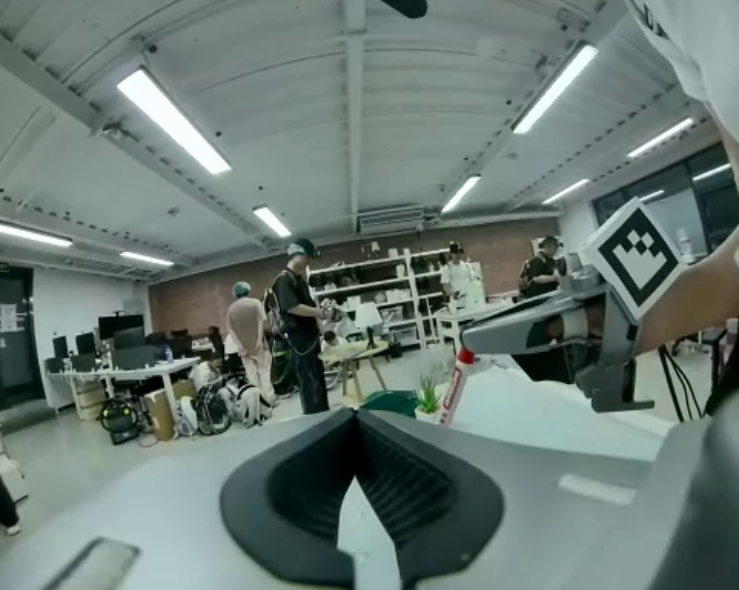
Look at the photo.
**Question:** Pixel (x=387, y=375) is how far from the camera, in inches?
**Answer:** 124.6

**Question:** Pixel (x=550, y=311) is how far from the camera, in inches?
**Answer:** 6.2

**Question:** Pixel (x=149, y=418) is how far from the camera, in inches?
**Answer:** 75.3

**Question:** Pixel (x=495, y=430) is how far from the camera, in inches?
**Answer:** 16.7

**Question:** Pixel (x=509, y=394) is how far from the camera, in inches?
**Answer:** 22.4

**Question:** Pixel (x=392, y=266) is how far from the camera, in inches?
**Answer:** 175.2

